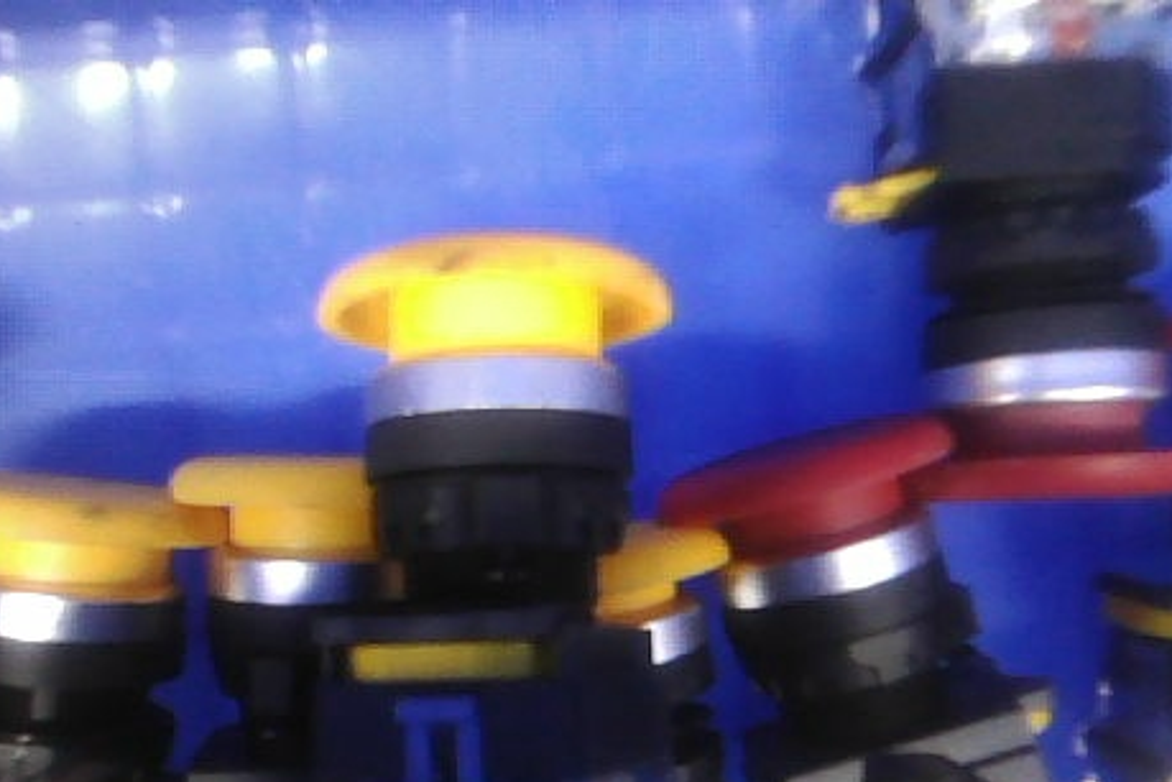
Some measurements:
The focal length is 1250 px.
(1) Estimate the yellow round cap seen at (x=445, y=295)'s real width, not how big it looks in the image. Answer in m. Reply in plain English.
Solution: 0.012 meters
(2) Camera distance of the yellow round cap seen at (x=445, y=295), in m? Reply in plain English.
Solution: That's 0.134 meters.
